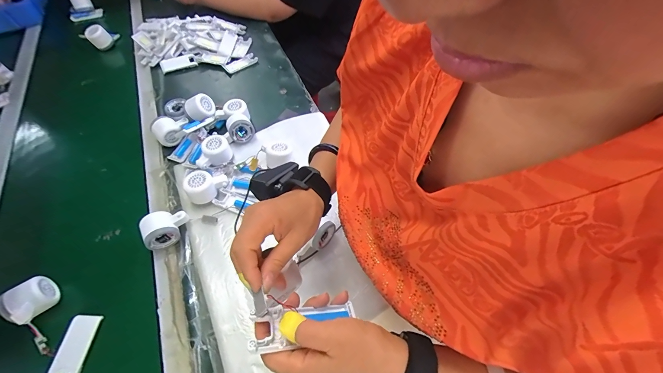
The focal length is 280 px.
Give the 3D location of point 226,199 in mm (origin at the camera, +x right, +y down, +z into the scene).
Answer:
(-219, 27, 589)

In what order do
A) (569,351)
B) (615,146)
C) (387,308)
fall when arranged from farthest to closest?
(387,308), (569,351), (615,146)

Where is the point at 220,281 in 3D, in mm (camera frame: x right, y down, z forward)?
(-203, 173, 519)

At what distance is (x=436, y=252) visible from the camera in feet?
0.708

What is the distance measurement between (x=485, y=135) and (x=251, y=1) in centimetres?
114.6

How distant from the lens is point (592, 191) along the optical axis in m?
0.135

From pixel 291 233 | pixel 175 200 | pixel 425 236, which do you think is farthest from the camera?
pixel 175 200

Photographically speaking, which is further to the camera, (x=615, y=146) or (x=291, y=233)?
(x=291, y=233)

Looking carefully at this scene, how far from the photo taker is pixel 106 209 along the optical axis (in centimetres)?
139.5

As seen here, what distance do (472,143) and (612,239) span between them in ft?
0.287

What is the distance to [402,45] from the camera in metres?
0.220

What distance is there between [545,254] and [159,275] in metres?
0.587

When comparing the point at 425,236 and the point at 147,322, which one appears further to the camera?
the point at 147,322

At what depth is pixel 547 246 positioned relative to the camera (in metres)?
0.160

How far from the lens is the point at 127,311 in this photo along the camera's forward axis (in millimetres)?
515

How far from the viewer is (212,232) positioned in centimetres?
56.7

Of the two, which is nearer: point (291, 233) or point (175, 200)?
point (291, 233)

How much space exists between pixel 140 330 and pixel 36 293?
17.8 centimetres

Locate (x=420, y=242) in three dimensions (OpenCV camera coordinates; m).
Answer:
(0.071, 0.044, 0.226)

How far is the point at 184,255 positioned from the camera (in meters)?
0.544

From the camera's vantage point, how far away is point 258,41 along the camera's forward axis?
94.5cm

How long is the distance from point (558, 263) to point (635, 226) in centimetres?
4.0

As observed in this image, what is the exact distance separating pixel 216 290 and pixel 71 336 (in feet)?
0.762
